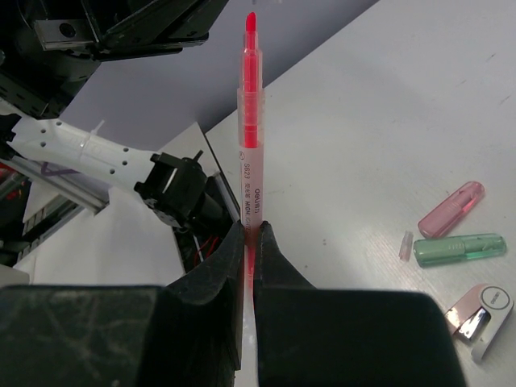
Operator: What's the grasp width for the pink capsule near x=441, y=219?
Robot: 2.5 centimetres
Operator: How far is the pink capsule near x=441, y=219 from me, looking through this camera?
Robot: 35.1 centimetres
